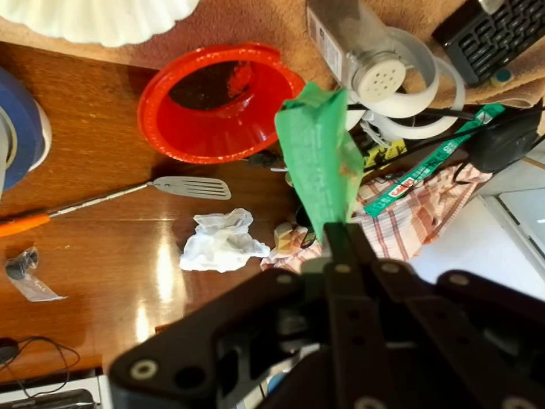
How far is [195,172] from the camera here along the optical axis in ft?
1.632

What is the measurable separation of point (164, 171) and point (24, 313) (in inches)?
13.89

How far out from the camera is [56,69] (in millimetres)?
333

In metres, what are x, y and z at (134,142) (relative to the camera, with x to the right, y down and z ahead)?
(-0.141, -0.064, 0.424)

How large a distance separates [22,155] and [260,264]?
0.506 m

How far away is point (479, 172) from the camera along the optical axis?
29.71 inches

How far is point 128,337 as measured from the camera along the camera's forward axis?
2.722 ft

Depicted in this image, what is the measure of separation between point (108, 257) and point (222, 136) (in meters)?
0.272

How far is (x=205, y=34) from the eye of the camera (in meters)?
0.351

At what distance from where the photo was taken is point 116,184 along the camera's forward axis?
46.5cm

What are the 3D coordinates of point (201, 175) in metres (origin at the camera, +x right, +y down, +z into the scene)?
(-0.086, -0.036, 0.507)

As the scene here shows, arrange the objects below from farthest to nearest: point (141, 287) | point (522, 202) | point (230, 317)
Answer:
1. point (522, 202)
2. point (141, 287)
3. point (230, 317)

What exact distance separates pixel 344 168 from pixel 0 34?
0.279 m

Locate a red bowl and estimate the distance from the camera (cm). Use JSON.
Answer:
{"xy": [221, 130], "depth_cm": 42.3}

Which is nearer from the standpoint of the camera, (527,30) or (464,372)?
(464,372)

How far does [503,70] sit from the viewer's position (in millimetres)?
517

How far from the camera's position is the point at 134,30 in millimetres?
282

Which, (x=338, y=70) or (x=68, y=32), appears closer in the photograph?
(x=68, y=32)
